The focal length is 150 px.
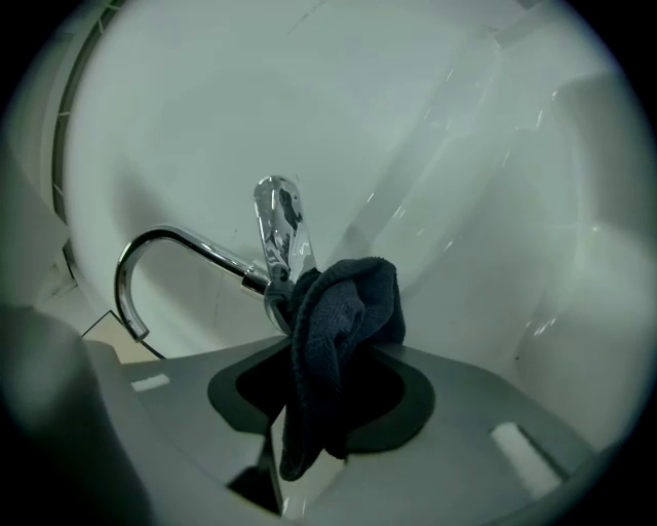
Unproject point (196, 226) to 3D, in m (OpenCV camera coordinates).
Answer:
(-0.206, -0.051, 0.201)

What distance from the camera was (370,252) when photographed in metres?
0.180

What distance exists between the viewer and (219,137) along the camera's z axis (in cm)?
14.8

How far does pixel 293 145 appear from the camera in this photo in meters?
0.154

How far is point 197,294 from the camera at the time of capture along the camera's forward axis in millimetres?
259

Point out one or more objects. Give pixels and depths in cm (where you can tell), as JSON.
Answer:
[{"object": "bunched dark cloth", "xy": [341, 329], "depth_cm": 7.6}, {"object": "lever handle", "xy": [279, 222]}, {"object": "arched spout", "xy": [183, 236], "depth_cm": 13.2}]

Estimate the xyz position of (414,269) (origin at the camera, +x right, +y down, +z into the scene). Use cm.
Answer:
(11.3, 1.4, 18.3)

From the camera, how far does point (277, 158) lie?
0.528 ft

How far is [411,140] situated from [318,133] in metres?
0.107

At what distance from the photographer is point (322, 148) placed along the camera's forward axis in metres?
0.155

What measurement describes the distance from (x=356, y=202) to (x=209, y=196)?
20.4 cm

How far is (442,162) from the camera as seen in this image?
132 mm

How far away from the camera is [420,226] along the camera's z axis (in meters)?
0.163

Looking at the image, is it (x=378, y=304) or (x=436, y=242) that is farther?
(x=436, y=242)

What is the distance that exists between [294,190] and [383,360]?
7.17 inches

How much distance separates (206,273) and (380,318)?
11.30 inches

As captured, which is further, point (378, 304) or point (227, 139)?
point (227, 139)
